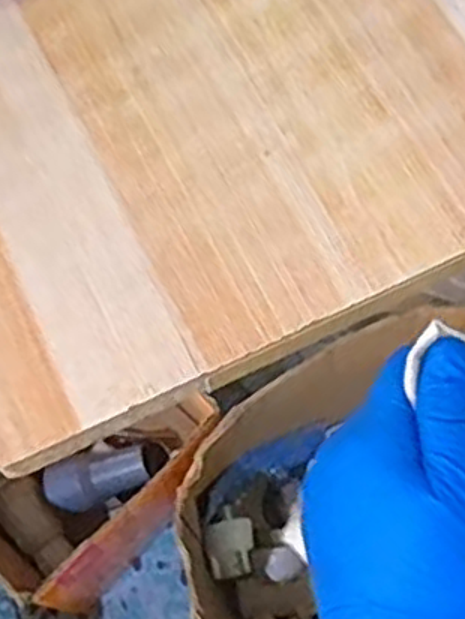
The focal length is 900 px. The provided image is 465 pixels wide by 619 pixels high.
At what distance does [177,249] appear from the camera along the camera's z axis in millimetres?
341

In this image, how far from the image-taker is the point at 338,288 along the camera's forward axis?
13.10 inches

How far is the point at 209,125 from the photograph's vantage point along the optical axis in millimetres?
363

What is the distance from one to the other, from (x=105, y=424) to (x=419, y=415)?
0.11 m

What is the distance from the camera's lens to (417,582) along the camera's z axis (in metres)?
0.27

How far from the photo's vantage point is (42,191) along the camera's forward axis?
35.5cm

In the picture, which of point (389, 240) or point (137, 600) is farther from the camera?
point (137, 600)

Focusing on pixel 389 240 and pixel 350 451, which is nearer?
pixel 350 451

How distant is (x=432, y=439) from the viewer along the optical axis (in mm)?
286

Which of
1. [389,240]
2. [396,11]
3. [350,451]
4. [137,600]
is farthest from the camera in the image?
[137,600]

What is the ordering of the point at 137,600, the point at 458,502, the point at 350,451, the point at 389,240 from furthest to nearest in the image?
1. the point at 137,600
2. the point at 389,240
3. the point at 350,451
4. the point at 458,502

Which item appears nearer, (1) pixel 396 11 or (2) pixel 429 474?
(2) pixel 429 474

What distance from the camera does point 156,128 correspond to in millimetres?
364

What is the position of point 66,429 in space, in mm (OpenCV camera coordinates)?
(-58, 42, 317)

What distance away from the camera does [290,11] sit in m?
0.38

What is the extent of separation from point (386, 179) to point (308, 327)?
0.226 ft

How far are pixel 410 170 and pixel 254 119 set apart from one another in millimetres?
66

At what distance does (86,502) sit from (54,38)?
446 millimetres

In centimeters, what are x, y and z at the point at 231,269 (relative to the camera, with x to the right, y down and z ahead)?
(0.0, -1.5, 33.7)

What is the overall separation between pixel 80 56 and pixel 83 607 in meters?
0.50

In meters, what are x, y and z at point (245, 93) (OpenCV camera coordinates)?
(0.005, -0.088, 0.368)

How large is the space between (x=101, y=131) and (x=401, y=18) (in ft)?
0.44

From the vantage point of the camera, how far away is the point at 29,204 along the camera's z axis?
0.35 meters
